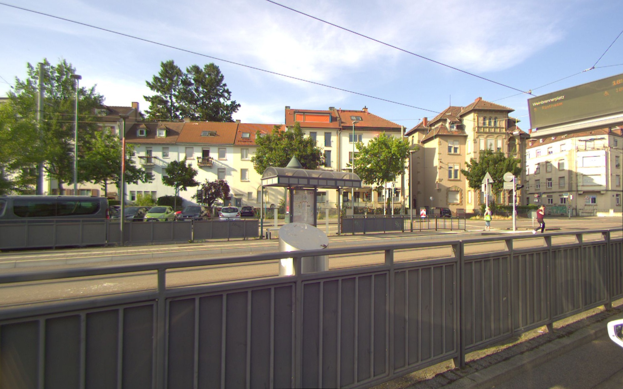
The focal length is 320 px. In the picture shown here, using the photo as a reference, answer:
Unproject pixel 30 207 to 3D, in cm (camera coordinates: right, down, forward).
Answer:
(-1007, 36, 1135)

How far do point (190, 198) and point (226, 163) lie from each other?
7002 mm

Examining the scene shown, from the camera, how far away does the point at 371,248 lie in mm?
11262

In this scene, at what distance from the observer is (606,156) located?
191 ft

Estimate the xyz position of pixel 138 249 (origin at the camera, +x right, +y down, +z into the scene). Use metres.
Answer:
(-5.26, 1.50, 9.57)

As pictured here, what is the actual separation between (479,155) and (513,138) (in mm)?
13853

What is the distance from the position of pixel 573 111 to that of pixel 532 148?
78.3 metres

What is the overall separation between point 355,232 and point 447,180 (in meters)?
39.1

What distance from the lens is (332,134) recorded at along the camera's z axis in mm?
48254

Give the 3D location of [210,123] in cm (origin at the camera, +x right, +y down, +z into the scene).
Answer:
(-1617, -1102, 4991)

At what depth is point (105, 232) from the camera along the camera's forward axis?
11.3 meters

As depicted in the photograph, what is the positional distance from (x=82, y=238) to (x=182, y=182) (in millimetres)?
27380

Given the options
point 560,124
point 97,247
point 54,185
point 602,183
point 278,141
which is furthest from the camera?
point 602,183

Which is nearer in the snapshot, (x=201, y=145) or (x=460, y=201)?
(x=201, y=145)

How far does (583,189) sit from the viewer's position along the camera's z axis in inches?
2346

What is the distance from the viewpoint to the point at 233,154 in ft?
153

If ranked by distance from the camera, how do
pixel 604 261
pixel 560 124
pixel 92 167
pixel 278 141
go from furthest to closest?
1. pixel 278 141
2. pixel 92 167
3. pixel 560 124
4. pixel 604 261

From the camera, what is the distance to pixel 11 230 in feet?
32.7

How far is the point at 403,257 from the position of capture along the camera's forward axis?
9210mm

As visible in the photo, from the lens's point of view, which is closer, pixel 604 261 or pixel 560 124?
pixel 604 261

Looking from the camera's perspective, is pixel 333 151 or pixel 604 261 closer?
pixel 604 261

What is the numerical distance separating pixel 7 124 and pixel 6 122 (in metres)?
1.54

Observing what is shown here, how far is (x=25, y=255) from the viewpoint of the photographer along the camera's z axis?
818 centimetres
